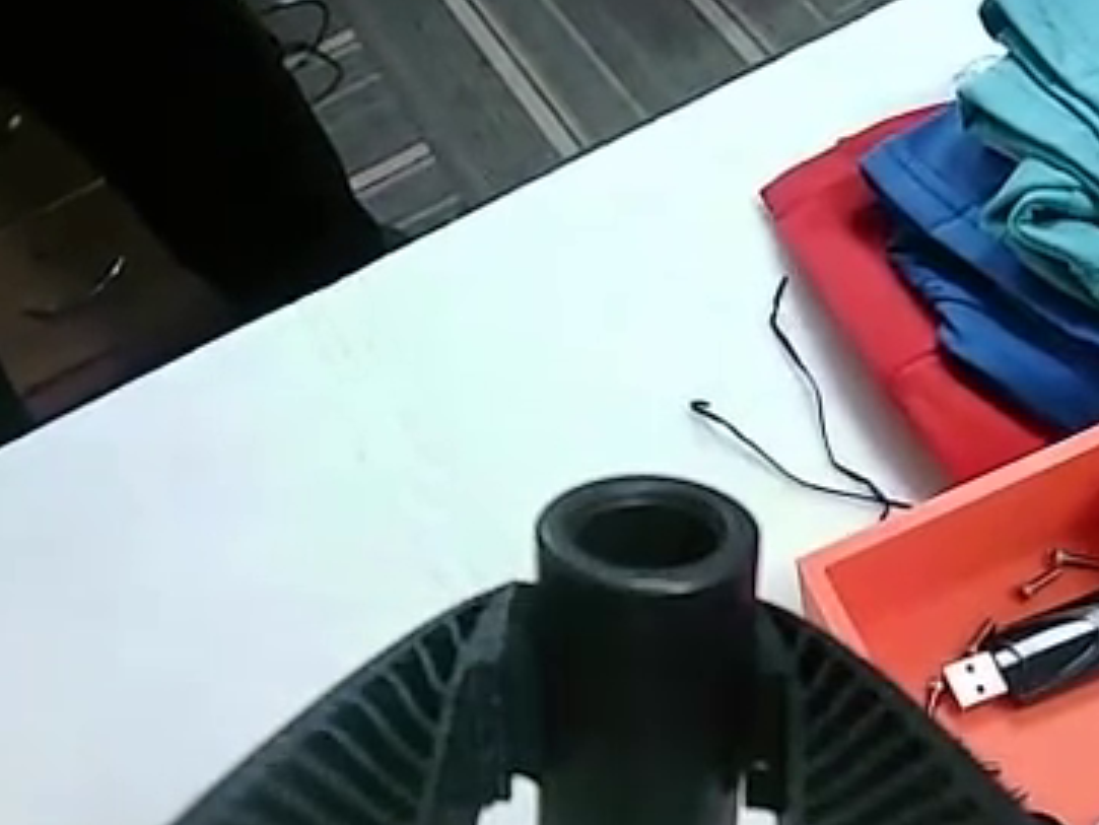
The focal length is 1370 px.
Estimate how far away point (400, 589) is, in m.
0.398
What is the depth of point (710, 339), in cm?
42.5
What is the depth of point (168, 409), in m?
0.446
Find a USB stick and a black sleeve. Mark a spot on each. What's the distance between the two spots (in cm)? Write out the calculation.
USB stick: at (1051, 637), depth: about 34.2 cm
Black sleeve: at (646, 759), depth: about 13.0 cm
Gap across the image: about 9.7 cm
Depth gap = 34.2 - 13.0 = 21.2 cm
Straight-line distance = sqrt(gap across the image^2 + depth gap^2) = sqrt(9.7^2 + 21.2^2) = 23.3 cm
